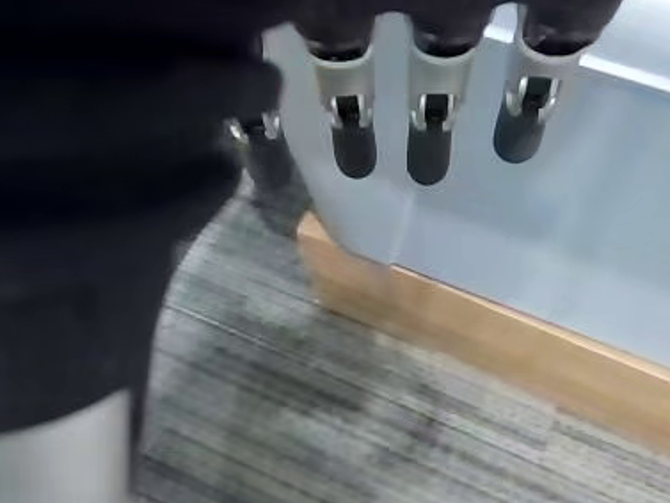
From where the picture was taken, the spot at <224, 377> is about 62 centimeters away.
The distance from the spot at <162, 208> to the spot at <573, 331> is 44 centimeters.
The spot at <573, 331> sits 45 centimeters from the camera.
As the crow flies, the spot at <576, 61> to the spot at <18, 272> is 12 centimeters.
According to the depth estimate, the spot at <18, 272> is 6 centimeters from the camera.
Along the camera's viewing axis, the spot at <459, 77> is 16 centimeters out.
